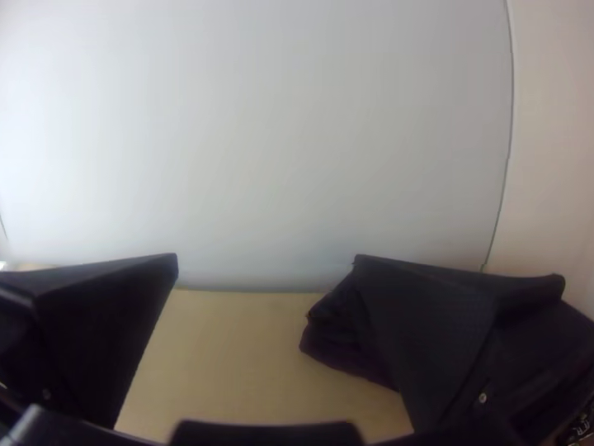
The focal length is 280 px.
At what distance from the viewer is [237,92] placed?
0.533 metres

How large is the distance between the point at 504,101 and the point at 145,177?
36.70 inches

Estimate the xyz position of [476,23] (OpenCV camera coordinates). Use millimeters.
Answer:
(447, -444, 443)

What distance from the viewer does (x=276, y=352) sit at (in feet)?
1.524

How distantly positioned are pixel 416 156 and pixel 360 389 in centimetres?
48.9

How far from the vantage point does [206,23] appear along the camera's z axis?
457mm

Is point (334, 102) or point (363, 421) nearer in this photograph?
point (363, 421)

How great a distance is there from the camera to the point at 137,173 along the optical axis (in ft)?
2.015

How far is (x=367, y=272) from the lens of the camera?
101 mm

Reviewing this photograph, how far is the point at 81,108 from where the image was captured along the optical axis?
1.754 ft

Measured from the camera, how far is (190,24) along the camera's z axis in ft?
1.494

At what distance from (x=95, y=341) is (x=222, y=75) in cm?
57.9

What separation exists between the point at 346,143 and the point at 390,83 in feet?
0.535

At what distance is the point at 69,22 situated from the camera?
1.363 ft

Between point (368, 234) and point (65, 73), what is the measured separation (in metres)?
0.913

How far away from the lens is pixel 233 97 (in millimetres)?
538

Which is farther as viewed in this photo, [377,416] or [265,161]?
[265,161]

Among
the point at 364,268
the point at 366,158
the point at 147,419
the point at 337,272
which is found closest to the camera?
the point at 364,268

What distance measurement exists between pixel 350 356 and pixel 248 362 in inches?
6.67

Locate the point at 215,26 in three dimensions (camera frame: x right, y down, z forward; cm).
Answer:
(-16.0, -40.1, 46.1)

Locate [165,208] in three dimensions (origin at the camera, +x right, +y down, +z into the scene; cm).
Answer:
(-32.8, -3.1, 65.6)

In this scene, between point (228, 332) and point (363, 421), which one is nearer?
point (363, 421)

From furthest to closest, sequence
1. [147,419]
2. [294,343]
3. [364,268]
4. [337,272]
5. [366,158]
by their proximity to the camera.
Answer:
[337,272] → [366,158] → [294,343] → [147,419] → [364,268]
